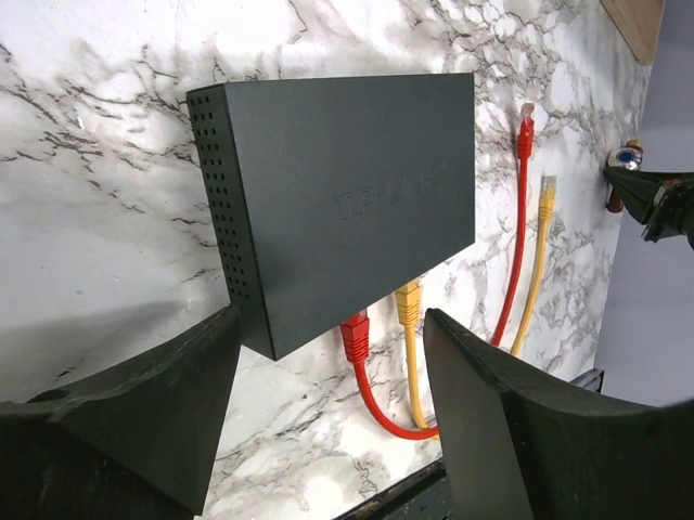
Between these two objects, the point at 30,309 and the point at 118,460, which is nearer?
the point at 118,460

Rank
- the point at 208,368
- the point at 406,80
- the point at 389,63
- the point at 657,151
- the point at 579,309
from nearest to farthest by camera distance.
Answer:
the point at 208,368, the point at 406,80, the point at 389,63, the point at 579,309, the point at 657,151

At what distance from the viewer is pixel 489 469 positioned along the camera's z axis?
0.079 metres

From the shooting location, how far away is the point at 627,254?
716 millimetres

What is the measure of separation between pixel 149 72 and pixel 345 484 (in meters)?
0.233

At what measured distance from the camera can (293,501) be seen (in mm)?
219

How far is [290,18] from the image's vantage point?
170 millimetres

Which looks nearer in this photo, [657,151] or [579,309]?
[579,309]

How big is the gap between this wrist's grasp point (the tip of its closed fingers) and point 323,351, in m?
0.073

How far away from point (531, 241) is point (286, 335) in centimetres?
32.0

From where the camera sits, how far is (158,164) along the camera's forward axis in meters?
0.142

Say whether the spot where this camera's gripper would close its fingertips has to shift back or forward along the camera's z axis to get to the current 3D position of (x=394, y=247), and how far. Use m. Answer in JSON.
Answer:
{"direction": "forward", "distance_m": 0.054}

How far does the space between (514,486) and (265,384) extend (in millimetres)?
141

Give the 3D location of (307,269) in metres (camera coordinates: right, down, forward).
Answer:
(-0.016, 0.002, 0.165)

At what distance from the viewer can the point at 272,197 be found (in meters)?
0.147

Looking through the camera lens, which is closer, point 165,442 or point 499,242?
point 165,442

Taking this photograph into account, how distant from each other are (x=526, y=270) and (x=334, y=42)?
30.4cm

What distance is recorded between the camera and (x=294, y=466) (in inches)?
8.49

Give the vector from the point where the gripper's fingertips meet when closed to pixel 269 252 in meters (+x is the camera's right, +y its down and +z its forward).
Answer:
(-0.022, -0.023, 0.001)

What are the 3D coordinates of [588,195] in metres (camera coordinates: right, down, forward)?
(0.298, -0.087, 0.527)

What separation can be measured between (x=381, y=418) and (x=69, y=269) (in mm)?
174

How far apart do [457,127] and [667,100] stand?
2.229ft

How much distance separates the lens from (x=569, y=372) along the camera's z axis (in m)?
0.605

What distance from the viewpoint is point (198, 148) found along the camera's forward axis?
14.9cm

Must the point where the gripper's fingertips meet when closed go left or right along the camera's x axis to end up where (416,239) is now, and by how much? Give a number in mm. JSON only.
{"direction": "right", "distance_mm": 40}

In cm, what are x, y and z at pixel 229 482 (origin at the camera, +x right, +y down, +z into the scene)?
(-5.3, 9.6, 18.7)

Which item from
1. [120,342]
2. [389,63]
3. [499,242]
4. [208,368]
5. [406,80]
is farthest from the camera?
[499,242]
